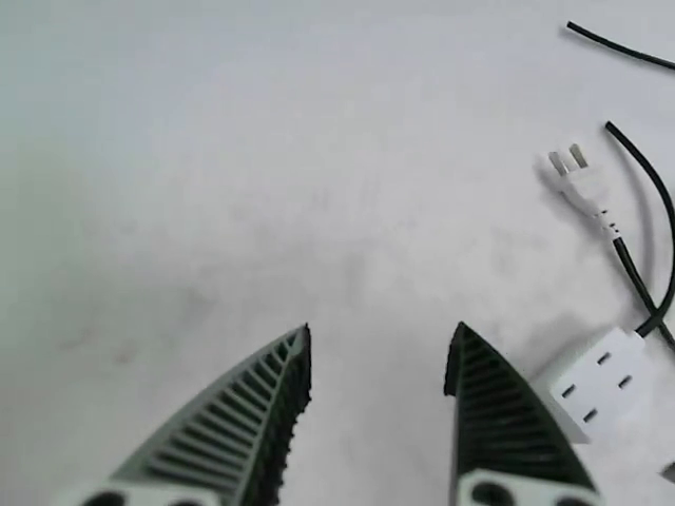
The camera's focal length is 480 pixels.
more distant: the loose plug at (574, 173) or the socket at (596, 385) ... the loose plug
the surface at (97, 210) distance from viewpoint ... 20.7 centimeters
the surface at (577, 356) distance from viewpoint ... 18.9 centimeters
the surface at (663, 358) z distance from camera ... 20.2 centimeters
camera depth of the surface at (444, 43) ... 23.2 centimeters
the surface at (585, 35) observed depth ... 23.6 centimeters
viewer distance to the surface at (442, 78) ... 22.8 centimeters
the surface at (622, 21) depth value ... 23.9 centimeters
